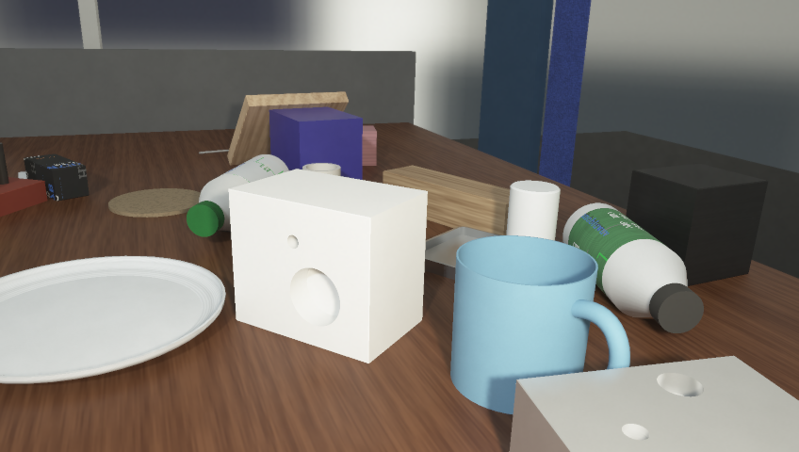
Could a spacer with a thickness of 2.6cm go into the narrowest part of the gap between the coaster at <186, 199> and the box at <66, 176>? yes
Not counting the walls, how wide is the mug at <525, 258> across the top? about 7.6cm
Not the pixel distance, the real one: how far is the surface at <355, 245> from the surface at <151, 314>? about 16.9cm
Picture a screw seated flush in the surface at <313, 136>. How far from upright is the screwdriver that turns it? about 90 deg
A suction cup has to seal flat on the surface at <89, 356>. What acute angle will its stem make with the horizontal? about 90 deg
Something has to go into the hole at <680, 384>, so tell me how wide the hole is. about 2.0cm
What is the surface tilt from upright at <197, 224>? about 0 deg
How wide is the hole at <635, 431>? about 1.1cm
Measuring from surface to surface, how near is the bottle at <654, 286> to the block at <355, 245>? about 13.3cm
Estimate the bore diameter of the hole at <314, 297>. about 3.9cm
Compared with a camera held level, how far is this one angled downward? about 18 deg
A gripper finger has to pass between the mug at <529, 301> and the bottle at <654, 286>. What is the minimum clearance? about 6.4cm
